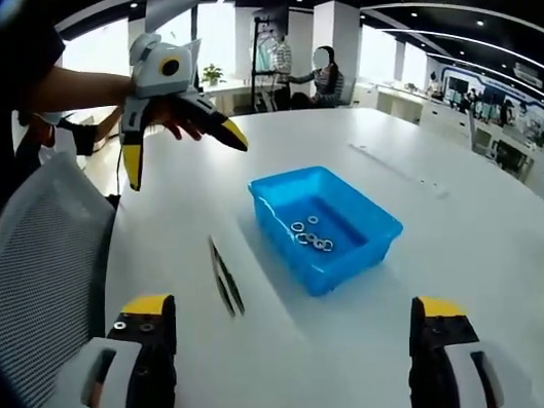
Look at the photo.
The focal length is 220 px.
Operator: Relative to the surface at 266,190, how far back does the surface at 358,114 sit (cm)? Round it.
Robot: From the camera, the surface at 358,114 is more distant than the surface at 266,190 by 61 centimetres.
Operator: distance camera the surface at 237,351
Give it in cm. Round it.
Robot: The photo places the surface at 237,351 at a depth of 16 centimetres.
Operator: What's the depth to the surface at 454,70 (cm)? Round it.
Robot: The photo places the surface at 454,70 at a depth of 351 centimetres.
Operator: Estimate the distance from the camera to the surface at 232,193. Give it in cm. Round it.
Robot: From the viewpoint of this photo, the surface at 232,193 is 36 centimetres away.
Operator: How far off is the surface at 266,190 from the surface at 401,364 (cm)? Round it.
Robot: From the surface at 401,364 to the surface at 266,190 it is 27 centimetres.
